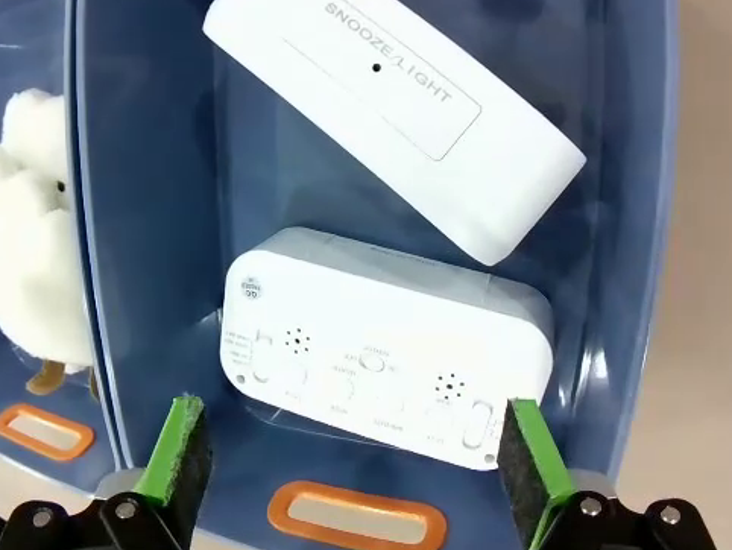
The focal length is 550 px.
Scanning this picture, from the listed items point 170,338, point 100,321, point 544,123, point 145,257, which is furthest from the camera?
point 170,338

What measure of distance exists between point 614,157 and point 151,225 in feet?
0.625

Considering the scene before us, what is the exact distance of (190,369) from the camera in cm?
26.2

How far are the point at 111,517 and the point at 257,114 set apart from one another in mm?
204

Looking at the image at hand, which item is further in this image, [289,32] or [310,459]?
[310,459]

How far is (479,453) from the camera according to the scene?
0.209 metres

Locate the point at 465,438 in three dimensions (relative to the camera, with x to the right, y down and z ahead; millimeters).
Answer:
(40, 64, 209)

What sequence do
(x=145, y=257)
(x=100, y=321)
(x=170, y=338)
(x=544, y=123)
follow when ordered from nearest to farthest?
(x=544, y=123)
(x=100, y=321)
(x=145, y=257)
(x=170, y=338)

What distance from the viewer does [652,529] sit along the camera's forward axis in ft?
0.298

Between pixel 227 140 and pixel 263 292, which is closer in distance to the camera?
pixel 263 292

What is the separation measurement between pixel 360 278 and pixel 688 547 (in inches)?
5.71

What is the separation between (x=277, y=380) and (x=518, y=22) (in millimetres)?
183

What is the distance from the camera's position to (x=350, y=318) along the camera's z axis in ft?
0.684

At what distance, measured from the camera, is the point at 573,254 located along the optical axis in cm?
22.6

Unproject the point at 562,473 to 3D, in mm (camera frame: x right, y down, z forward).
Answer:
(44, 45, 113)

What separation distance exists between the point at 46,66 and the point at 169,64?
0.452 feet

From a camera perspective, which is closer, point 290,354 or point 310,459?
point 290,354

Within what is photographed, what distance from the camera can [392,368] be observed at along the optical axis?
210mm

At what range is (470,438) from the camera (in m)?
0.208

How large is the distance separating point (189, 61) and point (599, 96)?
0.182 m

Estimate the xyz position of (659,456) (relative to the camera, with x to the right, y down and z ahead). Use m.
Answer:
(0.155, 0.096, 0.251)

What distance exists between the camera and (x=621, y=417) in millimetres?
152

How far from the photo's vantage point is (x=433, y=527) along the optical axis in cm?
22.2
